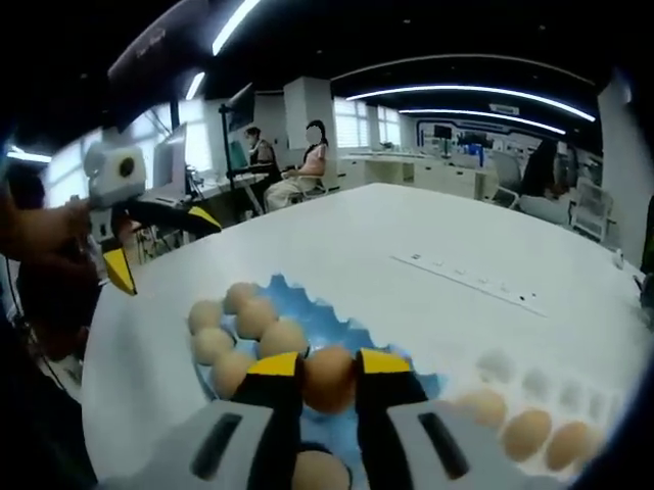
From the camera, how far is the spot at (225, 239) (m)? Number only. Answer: 0.51
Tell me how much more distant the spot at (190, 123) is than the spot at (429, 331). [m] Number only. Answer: 2.69
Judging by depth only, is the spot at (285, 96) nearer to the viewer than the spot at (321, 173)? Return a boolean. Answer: False
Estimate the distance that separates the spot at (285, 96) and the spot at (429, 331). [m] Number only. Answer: 4.86
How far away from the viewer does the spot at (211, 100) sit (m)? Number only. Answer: 3.01
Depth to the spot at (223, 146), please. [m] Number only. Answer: 3.47
